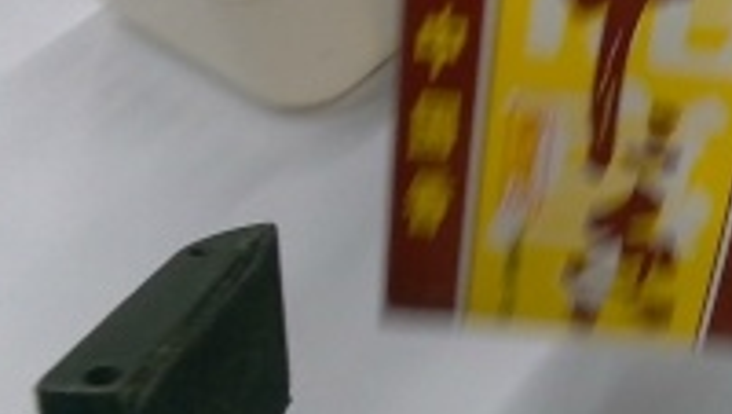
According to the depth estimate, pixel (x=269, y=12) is 0.211 m from the camera.
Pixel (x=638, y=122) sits 0.107 m from the camera.
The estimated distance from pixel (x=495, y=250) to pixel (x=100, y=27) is 0.237 m.
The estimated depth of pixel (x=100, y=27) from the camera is 0.310 m.
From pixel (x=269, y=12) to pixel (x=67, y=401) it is 0.158 m.
